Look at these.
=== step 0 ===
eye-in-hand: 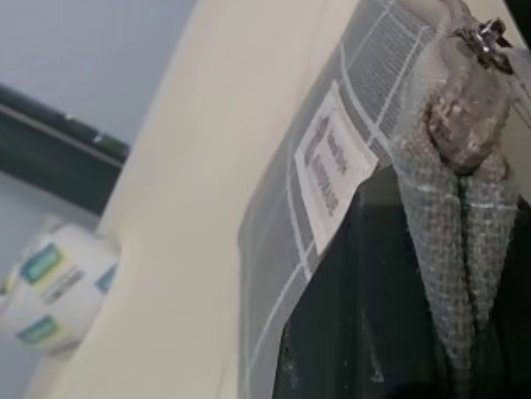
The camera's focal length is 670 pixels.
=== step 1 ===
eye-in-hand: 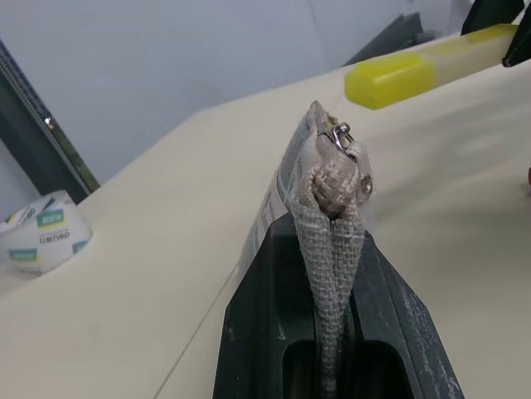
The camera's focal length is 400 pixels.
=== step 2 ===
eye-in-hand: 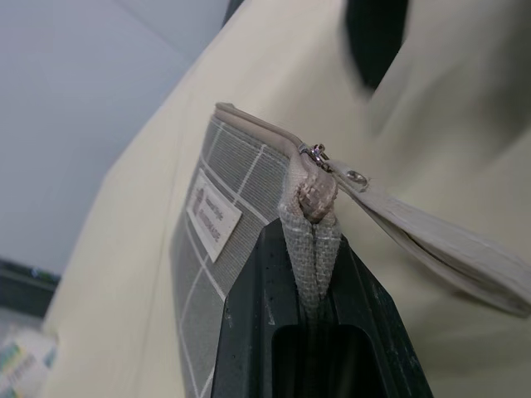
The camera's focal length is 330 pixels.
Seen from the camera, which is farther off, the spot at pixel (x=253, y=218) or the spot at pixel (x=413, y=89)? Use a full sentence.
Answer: Between the spot at pixel (x=413, y=89) and the spot at pixel (x=253, y=218), the one that lies farther from the camera is the spot at pixel (x=413, y=89).
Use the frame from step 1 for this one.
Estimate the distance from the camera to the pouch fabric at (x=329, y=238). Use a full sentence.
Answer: From where the picture was taken, the pouch fabric at (x=329, y=238) is about 6.6 centimeters away.
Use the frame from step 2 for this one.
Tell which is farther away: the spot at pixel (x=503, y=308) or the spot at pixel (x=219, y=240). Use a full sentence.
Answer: Of the spot at pixel (x=503, y=308) and the spot at pixel (x=219, y=240), the more distant from the viewpoint is the spot at pixel (x=219, y=240).
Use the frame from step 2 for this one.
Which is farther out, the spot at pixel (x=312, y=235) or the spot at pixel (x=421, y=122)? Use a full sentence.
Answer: Of the pair the spot at pixel (x=312, y=235) and the spot at pixel (x=421, y=122), the one farther out is the spot at pixel (x=421, y=122).
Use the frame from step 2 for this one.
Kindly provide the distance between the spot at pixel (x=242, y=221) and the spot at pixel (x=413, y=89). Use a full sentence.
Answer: Measured in 3D, the distance from the spot at pixel (x=242, y=221) to the spot at pixel (x=413, y=89) is 10.3 centimeters.
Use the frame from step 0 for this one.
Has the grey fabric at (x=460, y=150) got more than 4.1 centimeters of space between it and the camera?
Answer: yep
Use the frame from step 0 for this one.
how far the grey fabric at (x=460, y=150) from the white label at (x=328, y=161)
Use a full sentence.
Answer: The Euclidean distance from the grey fabric at (x=460, y=150) to the white label at (x=328, y=161) measures 9.5 centimeters.
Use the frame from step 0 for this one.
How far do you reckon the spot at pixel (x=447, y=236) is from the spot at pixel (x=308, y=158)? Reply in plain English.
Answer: Straight-line distance, the spot at pixel (x=447, y=236) to the spot at pixel (x=308, y=158): 11.3 centimeters.
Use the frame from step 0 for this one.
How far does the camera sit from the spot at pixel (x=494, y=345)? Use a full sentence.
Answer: The distance from the camera to the spot at pixel (x=494, y=345) comes out to 5.9 centimeters.
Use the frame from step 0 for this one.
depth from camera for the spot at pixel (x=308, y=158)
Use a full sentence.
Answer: From where the picture was taken, the spot at pixel (x=308, y=158) is about 17.5 centimeters away.
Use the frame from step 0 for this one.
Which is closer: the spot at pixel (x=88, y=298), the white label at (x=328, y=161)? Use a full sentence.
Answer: Of the spot at pixel (x=88, y=298) and the white label at (x=328, y=161), the one in front from the camera's view is the white label at (x=328, y=161).
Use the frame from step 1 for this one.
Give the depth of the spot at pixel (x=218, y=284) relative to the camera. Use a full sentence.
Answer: The camera is separated from the spot at pixel (x=218, y=284) by 28.3 centimeters.
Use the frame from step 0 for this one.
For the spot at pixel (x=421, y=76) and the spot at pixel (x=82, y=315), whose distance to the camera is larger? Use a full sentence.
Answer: Of the spot at pixel (x=421, y=76) and the spot at pixel (x=82, y=315), the one with the larger depth is the spot at pixel (x=82, y=315).
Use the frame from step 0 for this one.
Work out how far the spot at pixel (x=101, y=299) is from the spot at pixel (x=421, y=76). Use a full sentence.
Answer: As the crow flies, the spot at pixel (x=101, y=299) to the spot at pixel (x=421, y=76) is 44.5 centimeters.
